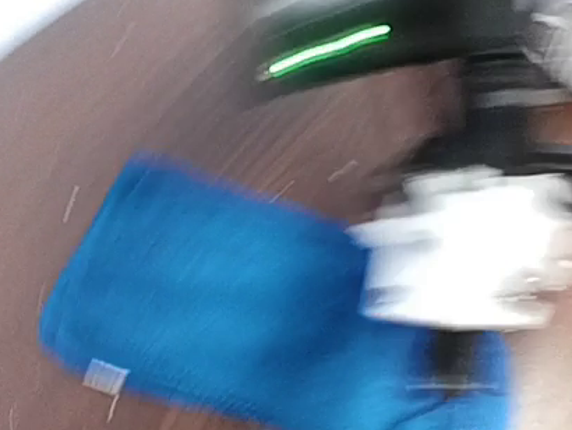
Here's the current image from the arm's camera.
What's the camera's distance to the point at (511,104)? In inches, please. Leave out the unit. 6.4
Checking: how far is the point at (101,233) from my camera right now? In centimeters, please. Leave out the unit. 31.6
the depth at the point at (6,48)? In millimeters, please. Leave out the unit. 494
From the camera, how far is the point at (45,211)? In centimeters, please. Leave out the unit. 33.4
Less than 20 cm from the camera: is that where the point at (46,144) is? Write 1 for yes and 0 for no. 0
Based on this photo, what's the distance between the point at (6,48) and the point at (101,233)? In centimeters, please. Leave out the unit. 35.7
